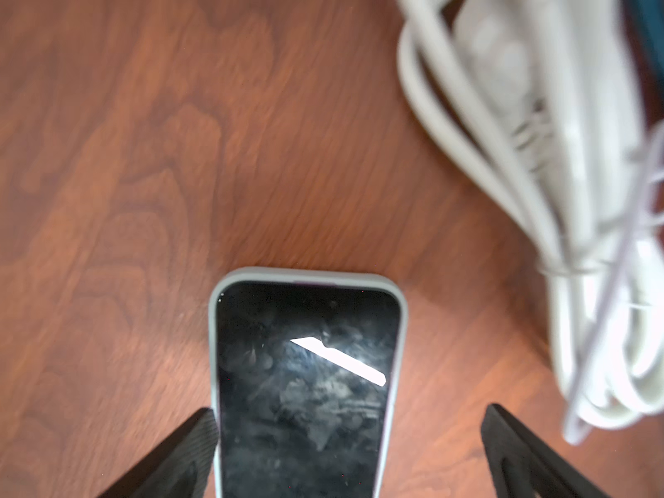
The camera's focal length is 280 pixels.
To grasp the phone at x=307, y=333, the jaws have to slide left.
In the pointing direction, the distance still to close between the jaws and the phone is 2cm.
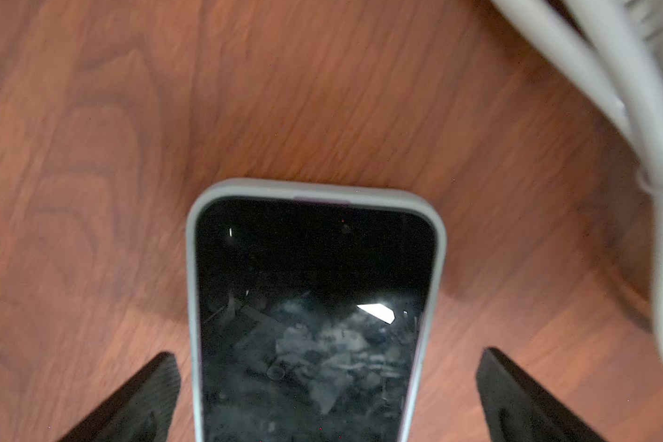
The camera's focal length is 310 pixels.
In the pointing direction, the distance still to close between the jaws and the phone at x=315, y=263 is 1cm.
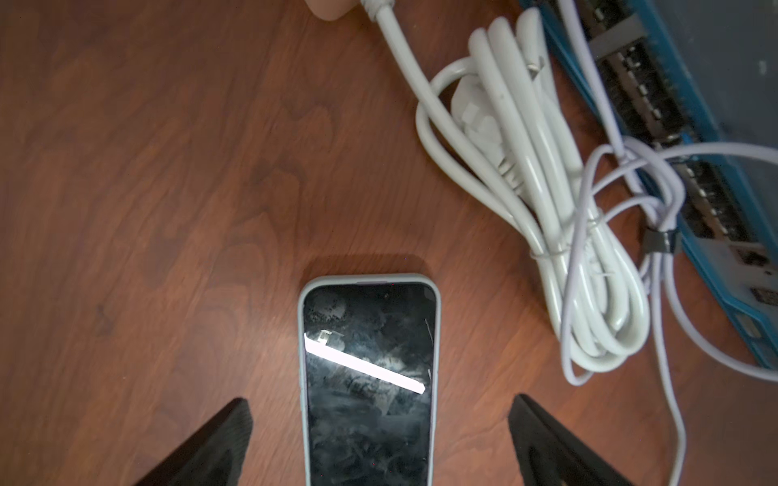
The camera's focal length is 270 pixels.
In the pointing direction, the distance still to close between the jaws and the phone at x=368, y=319 is 5cm.
